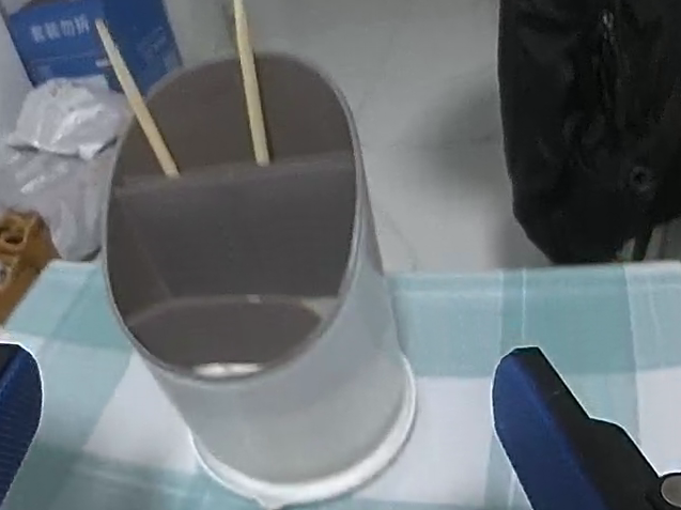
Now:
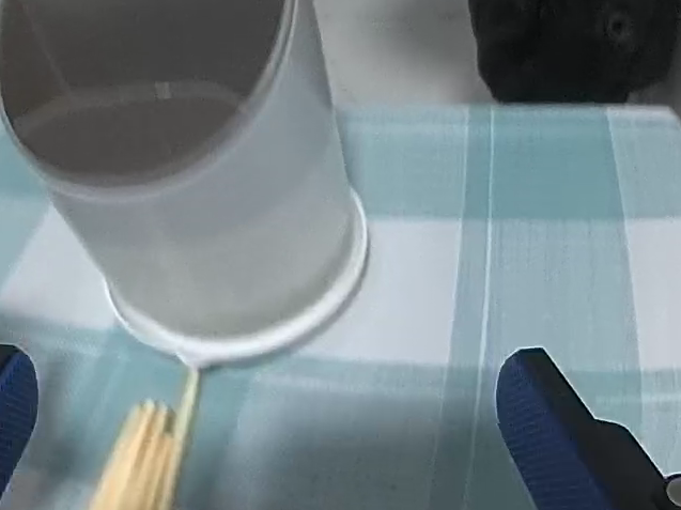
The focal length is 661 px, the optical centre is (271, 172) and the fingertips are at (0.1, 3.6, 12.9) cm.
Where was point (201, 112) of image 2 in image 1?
[285, 316]
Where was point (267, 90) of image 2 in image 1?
[342, 301]
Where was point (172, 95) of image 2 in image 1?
[260, 302]
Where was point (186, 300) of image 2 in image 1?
[267, 458]
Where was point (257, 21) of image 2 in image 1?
[331, 243]
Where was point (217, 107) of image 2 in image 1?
[299, 312]
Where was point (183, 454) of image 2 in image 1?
out of view
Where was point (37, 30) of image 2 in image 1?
[138, 235]
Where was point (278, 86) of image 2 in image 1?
[350, 294]
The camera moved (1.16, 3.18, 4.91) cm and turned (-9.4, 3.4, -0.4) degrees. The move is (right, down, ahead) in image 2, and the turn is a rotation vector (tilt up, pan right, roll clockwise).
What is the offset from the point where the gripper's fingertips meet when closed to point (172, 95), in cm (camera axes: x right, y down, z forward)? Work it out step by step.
In image 1: (260, 302)
Lens distortion: small
Corrected for the turn = (260, 302) rotated by (9.4, -3.4, 0.4) degrees = (221, 192)
Shift in y = 192 - 95 = 97 px
Pixels from centre = 192 - 172 = 20 px
Depth = (focal length * move down - pixels from centre * move ahead) / shift = (661 * 3.18 - 20 * 4.91) / 97 = (2101.98 - 98.2) / 97 = 2003.78 / 97 = 20.7 cm
Right of the camera = (x - centre x) * depth / focal length = (172 - 271) * 20.7 / 661 = -3.1 cm
Down from the camera = (y - centre y) * depth / focal length = (95 - 172) * 20.7 / 661 = -2.4 cm
Offset = (right, down, depth) - fingertips = (-3.1, -2.4, 20.7) - (0.1, 3.6, 12.9) = (-3.2, -6.0, 7.8) cm
Between the fingers? no
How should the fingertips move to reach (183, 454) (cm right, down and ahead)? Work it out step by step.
In image 1: out of view, so can't triangulate
Depth ≈ 22.7 cm
Right of the camera ≈ -3.3 cm
Down from the camera ≈ 10.4 cm
Offset = (right, down, depth) - fingertips = (-3.3, 10.4, 22.7) - (0.1, 3.6, 12.9) = (-3.4, 6.8, 9.8) cm
Between the fingers? no
